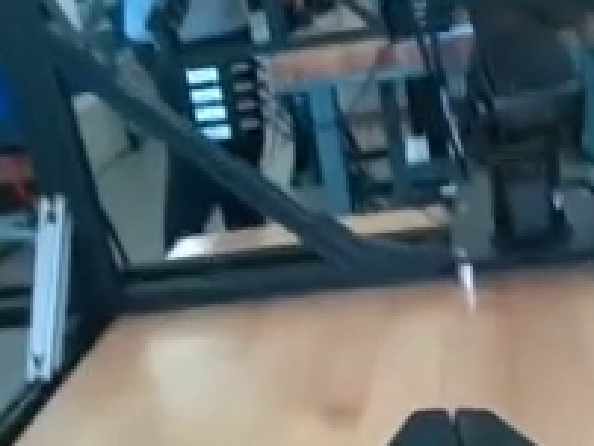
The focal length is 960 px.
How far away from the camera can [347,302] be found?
2.408 ft

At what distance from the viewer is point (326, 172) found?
6.859 feet

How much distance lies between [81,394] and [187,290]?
0.474 ft

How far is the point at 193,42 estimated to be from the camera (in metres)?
2.123

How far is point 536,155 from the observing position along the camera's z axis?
0.716 meters

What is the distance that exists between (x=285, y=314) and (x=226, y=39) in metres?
1.462

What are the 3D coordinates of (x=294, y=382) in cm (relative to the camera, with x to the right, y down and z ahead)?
(-0.1, 10.5, 62.6)

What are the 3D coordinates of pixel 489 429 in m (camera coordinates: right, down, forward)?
(0.020, 0.022, 0.097)

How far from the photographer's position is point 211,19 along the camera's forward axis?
6.957 ft

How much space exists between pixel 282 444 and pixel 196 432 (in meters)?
0.063

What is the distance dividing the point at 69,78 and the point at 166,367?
0.232m

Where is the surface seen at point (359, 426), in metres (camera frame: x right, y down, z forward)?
(0.037, 0.119, 0.552)

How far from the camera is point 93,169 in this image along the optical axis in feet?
2.570

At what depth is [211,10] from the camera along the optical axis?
2.117 m

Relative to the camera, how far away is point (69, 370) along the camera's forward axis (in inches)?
28.45

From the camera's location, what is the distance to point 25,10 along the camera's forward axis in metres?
0.732
